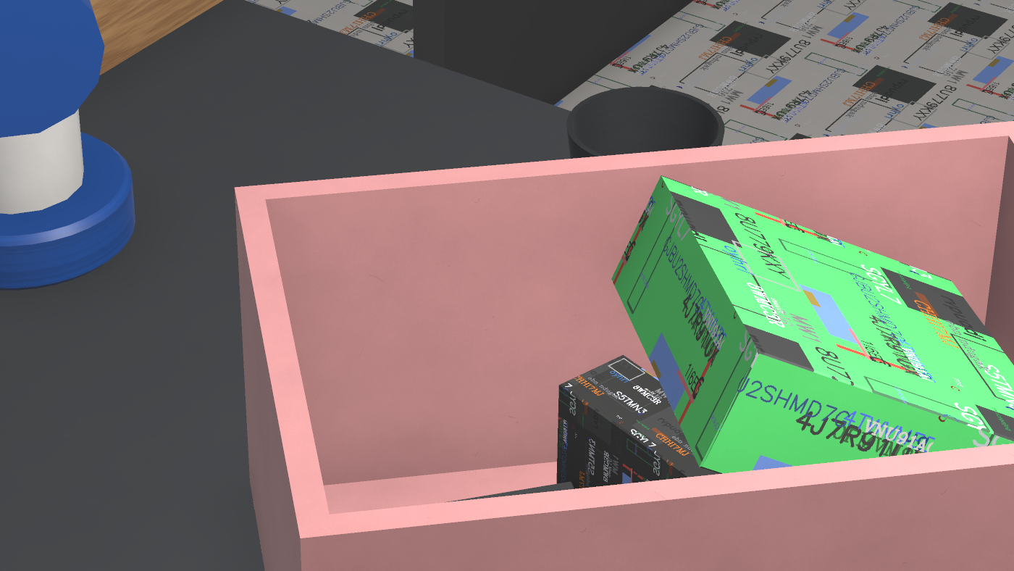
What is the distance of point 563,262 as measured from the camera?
1314 mm

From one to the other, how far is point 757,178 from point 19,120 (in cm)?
40.5

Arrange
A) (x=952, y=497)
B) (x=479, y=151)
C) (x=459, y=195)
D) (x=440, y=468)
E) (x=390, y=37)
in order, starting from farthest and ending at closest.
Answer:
(x=390, y=37), (x=479, y=151), (x=440, y=468), (x=459, y=195), (x=952, y=497)

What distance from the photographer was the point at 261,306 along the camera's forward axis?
46.95 inches

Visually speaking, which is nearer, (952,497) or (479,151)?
(952,497)

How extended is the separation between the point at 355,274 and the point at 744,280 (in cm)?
19.8

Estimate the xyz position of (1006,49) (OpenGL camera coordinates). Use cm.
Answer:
(65.4, 30.9, -363.5)

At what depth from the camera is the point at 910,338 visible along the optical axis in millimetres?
1227

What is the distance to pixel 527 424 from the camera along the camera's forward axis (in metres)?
1.363

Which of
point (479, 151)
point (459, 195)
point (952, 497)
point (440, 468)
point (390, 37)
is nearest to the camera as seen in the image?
point (952, 497)

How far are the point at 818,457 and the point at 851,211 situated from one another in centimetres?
21.2

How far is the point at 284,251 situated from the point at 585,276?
14.6 cm

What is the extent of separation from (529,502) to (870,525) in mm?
140

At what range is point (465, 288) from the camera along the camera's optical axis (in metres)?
1.312

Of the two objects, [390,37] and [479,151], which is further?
[390,37]

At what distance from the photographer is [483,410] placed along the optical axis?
1354mm

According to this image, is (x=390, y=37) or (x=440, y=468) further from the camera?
(x=390, y=37)

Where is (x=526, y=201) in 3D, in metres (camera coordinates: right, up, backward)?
(0.009, 0.039, -1.291)

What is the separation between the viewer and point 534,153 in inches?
64.29

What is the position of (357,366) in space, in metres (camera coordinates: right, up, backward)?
(-0.071, -0.039, -1.326)

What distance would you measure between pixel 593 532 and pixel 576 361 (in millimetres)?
269

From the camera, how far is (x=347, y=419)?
4.402 ft

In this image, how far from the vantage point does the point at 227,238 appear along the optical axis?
5.097 ft
